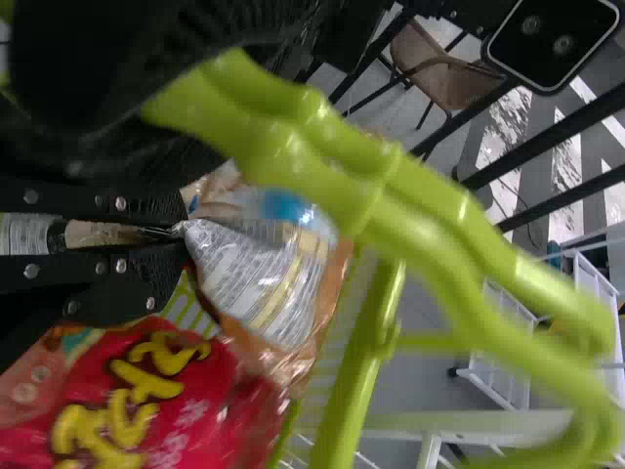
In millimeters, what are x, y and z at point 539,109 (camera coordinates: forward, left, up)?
(3229, -1884, 1038)

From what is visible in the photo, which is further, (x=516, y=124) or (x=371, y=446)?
(x=516, y=124)

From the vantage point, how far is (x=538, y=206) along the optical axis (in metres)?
1.754

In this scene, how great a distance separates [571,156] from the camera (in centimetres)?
329.4

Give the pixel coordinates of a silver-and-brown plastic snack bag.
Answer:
(260, 278)

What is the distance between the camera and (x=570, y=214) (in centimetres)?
284.8

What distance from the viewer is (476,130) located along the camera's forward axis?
2.529 meters

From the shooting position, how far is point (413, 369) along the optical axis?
1557 mm

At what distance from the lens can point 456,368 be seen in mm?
1655

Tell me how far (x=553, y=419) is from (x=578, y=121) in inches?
66.45

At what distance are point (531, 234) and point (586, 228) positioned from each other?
0.826 metres

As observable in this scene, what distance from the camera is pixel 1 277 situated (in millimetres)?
95

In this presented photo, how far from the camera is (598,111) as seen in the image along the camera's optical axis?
145.7 cm

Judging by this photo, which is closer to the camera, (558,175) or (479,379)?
(479,379)

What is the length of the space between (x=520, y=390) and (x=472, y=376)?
0.942 feet

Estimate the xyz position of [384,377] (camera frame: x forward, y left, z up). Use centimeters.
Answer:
(147.7, -25.9, -56.1)

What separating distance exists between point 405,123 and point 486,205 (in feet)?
2.254
